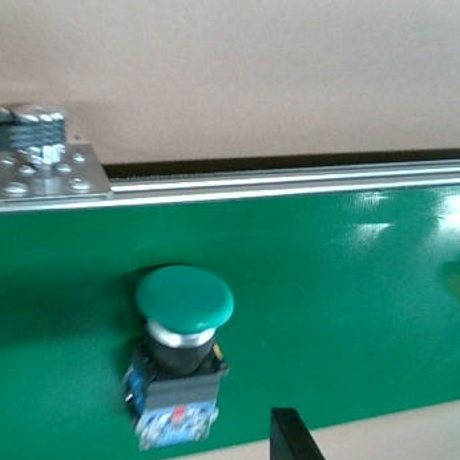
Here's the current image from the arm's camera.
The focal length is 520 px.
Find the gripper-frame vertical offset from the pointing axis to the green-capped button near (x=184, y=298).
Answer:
29 millimetres up
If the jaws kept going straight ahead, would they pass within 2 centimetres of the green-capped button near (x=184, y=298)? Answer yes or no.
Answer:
no
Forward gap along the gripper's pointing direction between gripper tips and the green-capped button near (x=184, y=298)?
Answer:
50 millimetres
